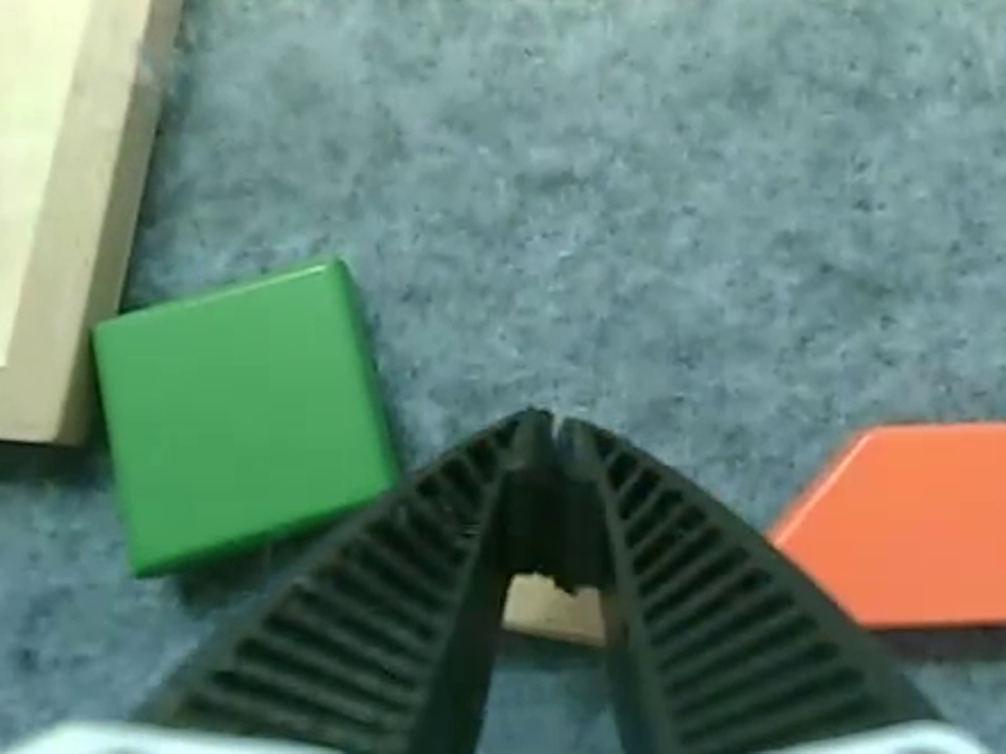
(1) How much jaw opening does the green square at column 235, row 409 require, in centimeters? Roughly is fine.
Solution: 4
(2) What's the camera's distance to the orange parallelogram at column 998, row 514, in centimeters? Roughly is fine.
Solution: 13
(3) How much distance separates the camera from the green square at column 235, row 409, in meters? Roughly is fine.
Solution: 0.14
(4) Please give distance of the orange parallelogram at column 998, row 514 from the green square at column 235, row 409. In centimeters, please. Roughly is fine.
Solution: 10
